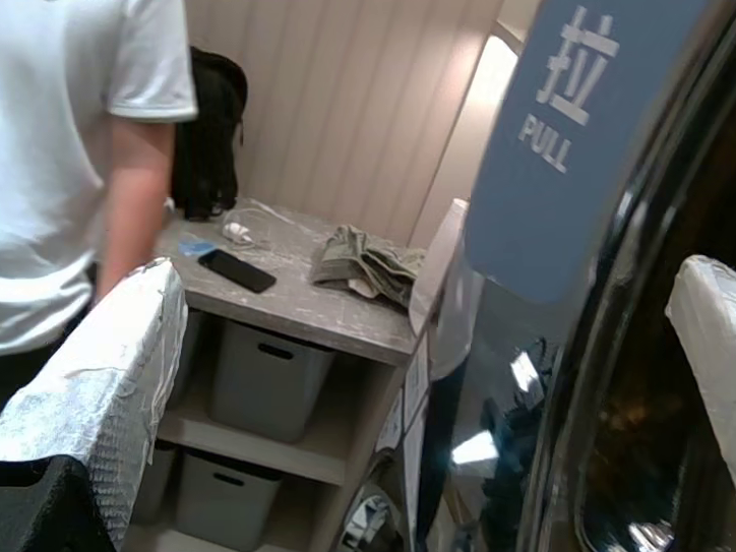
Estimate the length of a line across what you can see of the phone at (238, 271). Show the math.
Real size: about 15.5 cm
Endpoints: (205, 254), (270, 287)
Apparent size = sqrt((270 - 205)^2 + (287 - 254)^2) = 73 px
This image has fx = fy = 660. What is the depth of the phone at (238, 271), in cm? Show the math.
Depth = focal length * real size / apparent size = 660 * 15.5 / 73 = 140.1 cm
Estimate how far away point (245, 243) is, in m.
1.462
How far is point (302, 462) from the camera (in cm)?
155.8
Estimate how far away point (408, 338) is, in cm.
132.9
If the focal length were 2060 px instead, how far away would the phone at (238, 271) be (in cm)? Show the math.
Depth = focal length * real size / apparent size = 2060 * 15.5 / 73 = 437.4 cm
